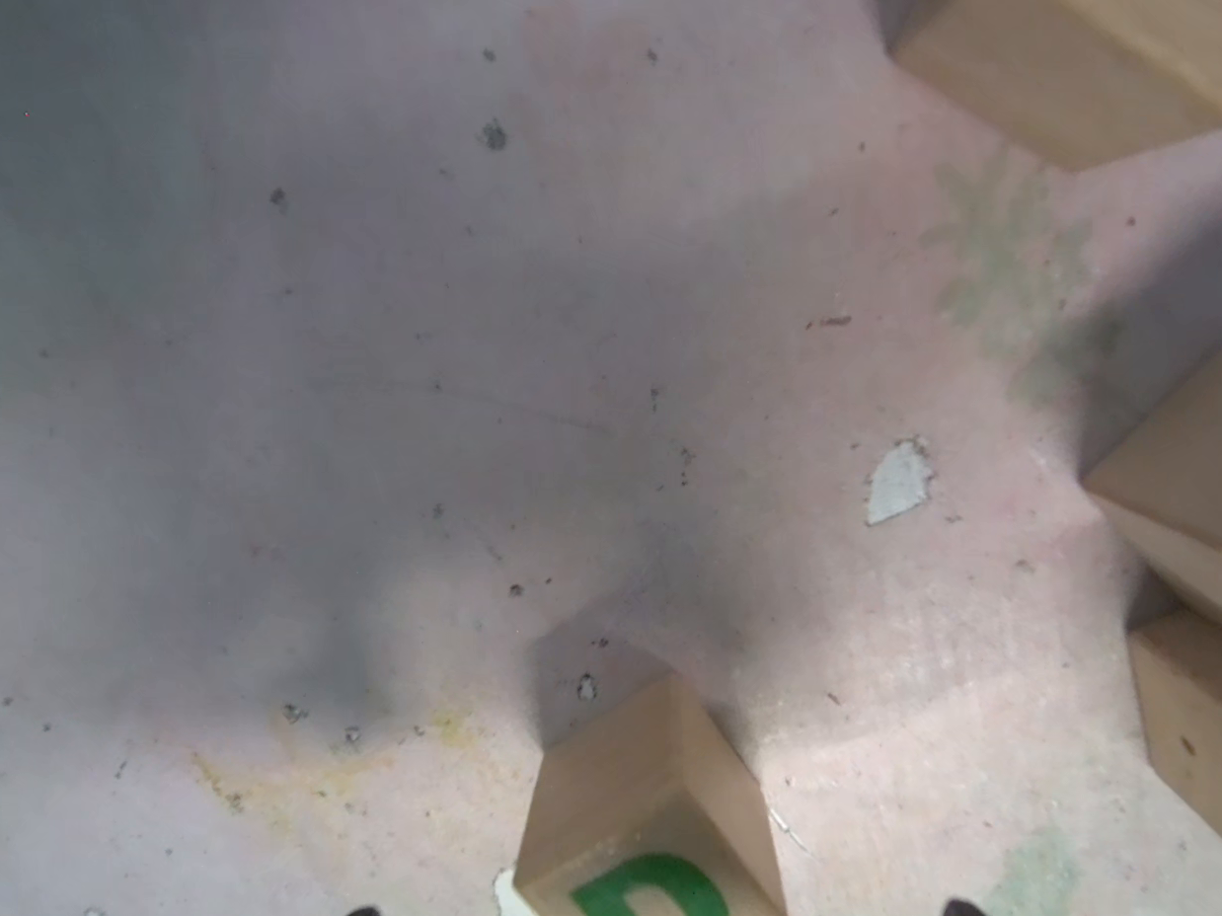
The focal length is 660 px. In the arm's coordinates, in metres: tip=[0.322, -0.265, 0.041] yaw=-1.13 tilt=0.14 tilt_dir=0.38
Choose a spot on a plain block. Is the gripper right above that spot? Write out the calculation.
Plain block: pixel (1111, 29)
Where the gripper would land: (660, 914)
Error right in the image ≈ 0.040 m
Error up in the image ≈ 0.099 m
Image right, in the arm's axes = (cos(yaw), sin(yaw)) = (cos(-1.13), sin(-1.13)) = (0.427, -0.904)
Image up, in the arm's axes = (-sin(yaw), cos(yaw)) = (0.904, 0.427)
Move = error right · image right + error up · image up = 0.040 · (0.427, -0.904) + 0.099 · (0.904, 0.427) = (0.107, 0.006) m
Target = tip + move = (0.322, -0.265) + (0.107, 0.006) = (0.429, -0.259) m
Distance to move = √(0.107² + 0.006²) = 0.107 m
Lined up (within 0.02 m)? 0.107 ≥ 0.02, so no
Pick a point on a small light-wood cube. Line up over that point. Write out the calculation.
Small light-wood cube: pixel (645, 863)
Where the gripper would land: (660, 914)
Error right in the image ≈ -0.002 m
Error up in the image ≈ 0.011 m
Image right, in the arm's axes = (cos(yaw), sin(yaw)) = (cos(-1.13), sin(-1.13)) = (0.427, -0.904)
Image up, in the arm's axes = (-sin(yaw), cos(yaw)) = (0.904, 0.427)
Move = error right · image right + error up · image up = -0.002 · (0.427, -0.904) + 0.011 · (0.904, 0.427) = (0.009, 0.007) m
Target = tip + move = (0.322, -0.265) + (0.009, 0.007) = (0.331, -0.258) m
Distance to move = √(0.009² + 0.007²) = 0.011 m
Lined up to begin with (within 0.02 m)? 0.011 < 0.02, so yes
